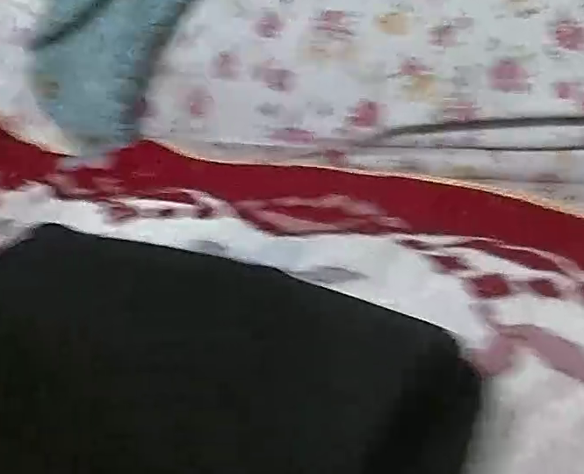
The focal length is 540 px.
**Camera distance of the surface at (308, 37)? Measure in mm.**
454 millimetres

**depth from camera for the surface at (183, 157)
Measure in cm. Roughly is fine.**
54 centimetres

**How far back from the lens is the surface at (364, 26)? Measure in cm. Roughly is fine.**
43 centimetres

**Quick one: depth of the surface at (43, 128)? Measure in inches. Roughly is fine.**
27 inches

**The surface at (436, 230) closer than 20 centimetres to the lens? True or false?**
False

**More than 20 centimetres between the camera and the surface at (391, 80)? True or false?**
True

